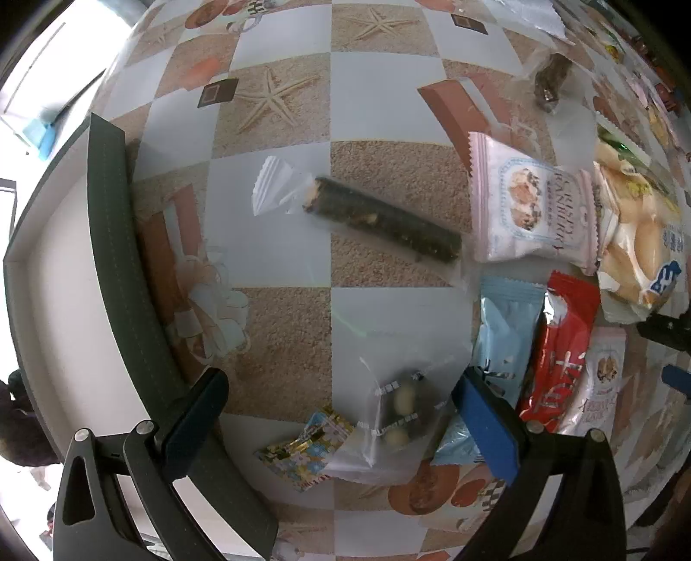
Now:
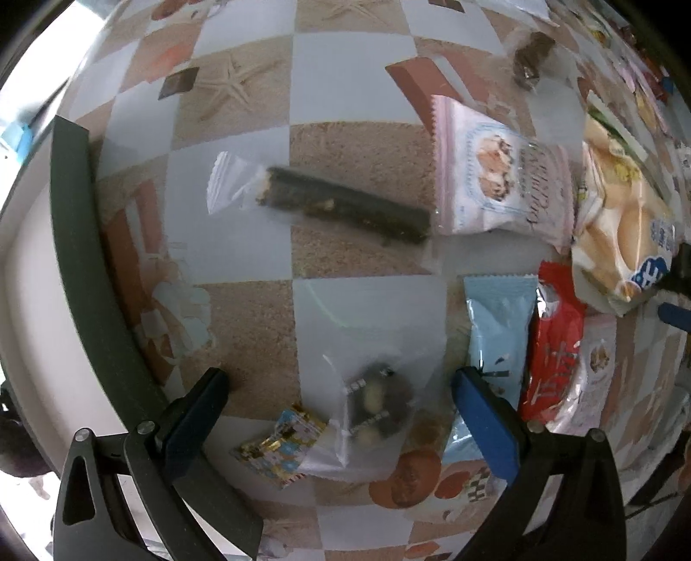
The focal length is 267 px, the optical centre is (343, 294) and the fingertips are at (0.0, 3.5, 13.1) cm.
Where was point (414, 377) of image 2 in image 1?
[442, 382]
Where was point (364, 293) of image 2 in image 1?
[398, 302]
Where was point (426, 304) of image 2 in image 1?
[453, 316]
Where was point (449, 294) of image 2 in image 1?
[474, 308]
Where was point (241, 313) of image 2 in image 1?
[278, 316]
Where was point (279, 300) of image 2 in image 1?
[317, 306]
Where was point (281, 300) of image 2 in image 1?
[319, 307]
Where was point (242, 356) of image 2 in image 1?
[276, 358]
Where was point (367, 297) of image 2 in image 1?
[401, 306]
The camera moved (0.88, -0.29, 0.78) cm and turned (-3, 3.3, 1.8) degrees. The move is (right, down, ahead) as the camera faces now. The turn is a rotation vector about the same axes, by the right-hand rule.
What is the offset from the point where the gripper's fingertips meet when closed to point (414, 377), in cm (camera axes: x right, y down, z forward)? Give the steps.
In image 1: (442, 382)
Lens distortion: too large to triangulate
Depth by eye ≈ 11.4 cm
Right of the camera ≈ 3.2 cm
Down from the camera ≈ 3.8 cm
Offset = (right, down, depth) − fingertips = (3.2, 3.8, 11.4) − (0.0, 3.5, 13.1) = (3.2, 0.3, -1.7) cm
Between the fingers? maybe
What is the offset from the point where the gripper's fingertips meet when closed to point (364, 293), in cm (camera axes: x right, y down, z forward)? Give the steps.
In image 1: (398, 302)
Lens distortion: small
Corrected for the turn = (398, 302) rotated by (3, -3.3, -1.8) degrees = (382, 287)
Parallax in x = 382 − 364 = 18 px
Pixels from centre = 382 − 343 = 39 px
Depth = (focal length × move right − pixels from centre × move ahead) ÷ parallax = (267 × 0.88 − 39 × 0.78) ÷ 18 = (234.96 − 30.42) ÷ 18 = 204.54 ÷ 18 = 11.4 cm
Right of the camera = (x − centre x) × depth ÷ focal length = (364 − 343) × 11.4 ÷ 267 = 0.9 cm
Down from the camera = (y − centre y) × depth ÷ focal length = (293 − 294) × 11.4 ÷ 267 = 0.0 cm
Offset = (right, down, depth) − fingertips = (0.9, 0.0, 11.4) − (0.0, 3.5, 13.1) = (0.9, -3.5, -1.7) cm
Between the fingers? no
